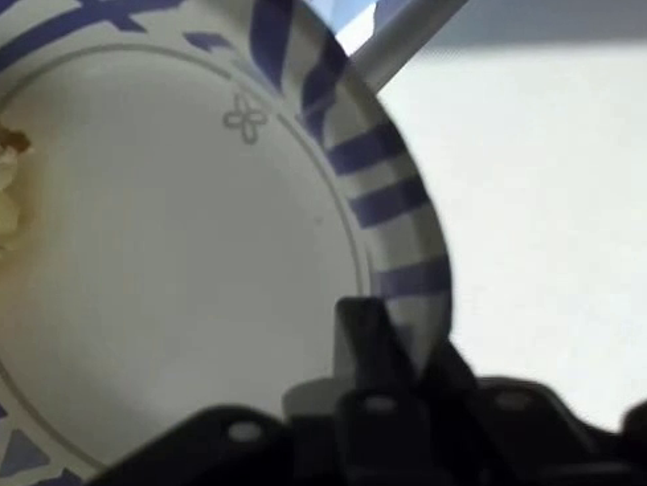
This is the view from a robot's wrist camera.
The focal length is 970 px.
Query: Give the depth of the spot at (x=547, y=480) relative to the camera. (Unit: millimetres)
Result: 107 millimetres
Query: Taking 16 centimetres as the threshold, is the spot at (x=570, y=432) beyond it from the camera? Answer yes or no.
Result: no
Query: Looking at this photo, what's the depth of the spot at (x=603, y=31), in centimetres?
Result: 90.4 centimetres
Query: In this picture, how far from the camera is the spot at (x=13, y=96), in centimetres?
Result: 19.4 centimetres
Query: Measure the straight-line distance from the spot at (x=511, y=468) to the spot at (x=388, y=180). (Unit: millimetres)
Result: 52 millimetres
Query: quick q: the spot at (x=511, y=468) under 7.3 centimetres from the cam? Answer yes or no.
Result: no
